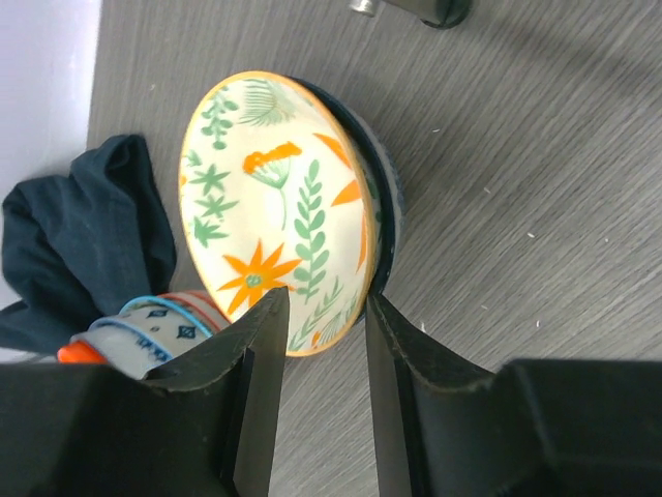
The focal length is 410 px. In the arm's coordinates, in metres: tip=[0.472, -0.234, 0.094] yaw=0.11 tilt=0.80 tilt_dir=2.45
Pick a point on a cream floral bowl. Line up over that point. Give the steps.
Cream floral bowl: at (276, 204)
Going straight down, the gripper lands at: (415, 242)
Gap right in the image ≈ -0.069 m
Gap up in the image ≈ 0.016 m
Image right, in the arm's axes = (cos(yaw), sin(yaw)) = (cos(0.11), sin(0.11)) = (0.994, 0.110)
Image up, in the arm's axes = (-sin(yaw), cos(yaw)) = (-0.110, 0.994)
Move = gap right × image right + gap up × image up = -0.069 × (0.994, 0.110) + 0.016 × (-0.110, 0.994) = (-0.070, 0.008) m
Target = tip + move = (0.472, -0.234) + (-0.070, 0.008) = (0.402, -0.226) m
Length of the move = √((-0.070)² + 0.008²) = 0.070 m
Already lined up (within 0.02 m)? 0.070 ≥ 0.02, so no
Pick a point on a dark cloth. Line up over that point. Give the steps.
Dark cloth: at (88, 243)
Going straight down, the gripper lands at: (415, 242)
Gap right in the image ≈ -0.268 m
Gap up in the image ≈ -0.044 m
Image right, in the arm's axes = (cos(yaw), sin(yaw)) = (cos(0.11), sin(0.11)) = (0.994, 0.110)
Image up, in the arm's axes = (-sin(yaw), cos(yaw)) = (-0.110, 0.994)
Move = gap right × image right + gap up × image up = -0.268 × (0.994, 0.110) + (-0.044) × (-0.110, 0.994) = (-0.262, -0.073) m
Target = tip + move = (0.472, -0.234) + (-0.262, -0.073) = (0.210, -0.307) m
Length of the move = √((-0.262)² + (-0.073)²) = 0.272 m
Already lined up (within 0.02 m)? 0.272 ≥ 0.02, so no
